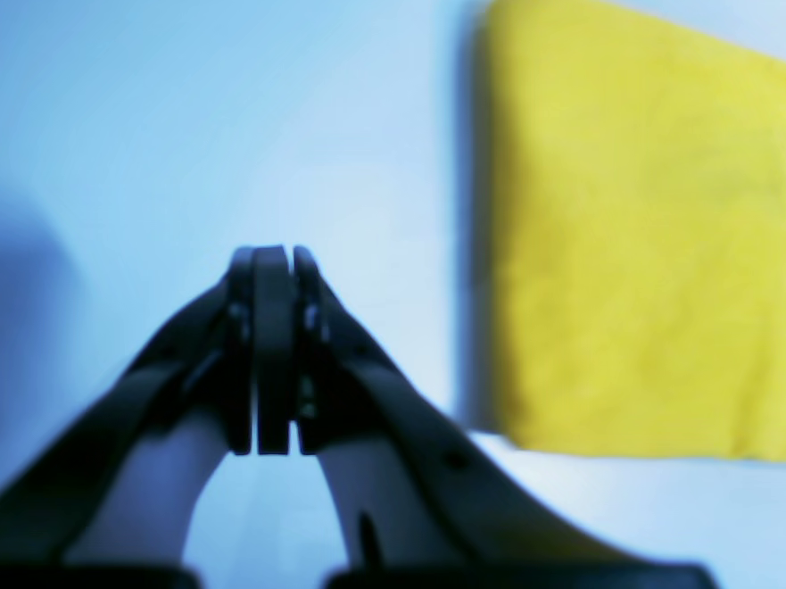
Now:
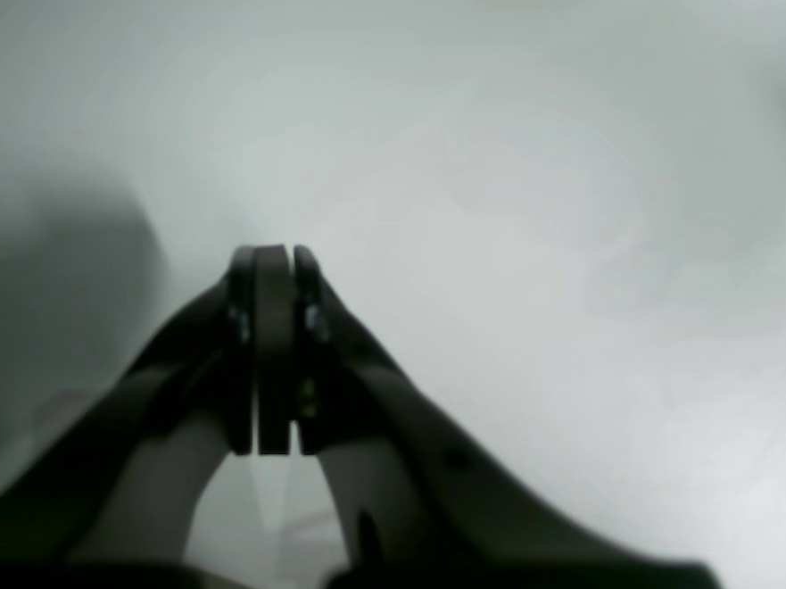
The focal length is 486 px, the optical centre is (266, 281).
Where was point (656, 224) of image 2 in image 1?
hidden
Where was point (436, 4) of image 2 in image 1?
[91, 101]
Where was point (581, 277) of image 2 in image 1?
hidden
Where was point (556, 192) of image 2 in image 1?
[200, 254]
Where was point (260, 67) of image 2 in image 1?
out of view
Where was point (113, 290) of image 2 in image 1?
out of view
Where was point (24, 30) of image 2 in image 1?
out of view
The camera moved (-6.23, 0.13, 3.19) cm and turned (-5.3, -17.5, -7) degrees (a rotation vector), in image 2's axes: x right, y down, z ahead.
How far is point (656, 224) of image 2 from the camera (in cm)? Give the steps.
Same point in image 1: hidden, so can't triangulate
Estimated depth ≈ 15.8 cm
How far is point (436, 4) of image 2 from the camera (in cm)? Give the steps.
Same point in image 1: (91, 101)
Lens distortion: small
Corrected for the turn = (91, 101) rotated by (5.3, 17.5, 7) degrees = (268, 48)
Disparity in x = 268 - 436 = -168 px
Pixels from centre = 268 - 266 = 2 px
Depth = (focal length · move right - pixels from centre · move ahead) / disparity = (486 · (-6.23) - 2 · 3.19) / (-168) = (-3027.78 - 6.38) / (-168) = -3034.16 / (-168) = 18.1 cm
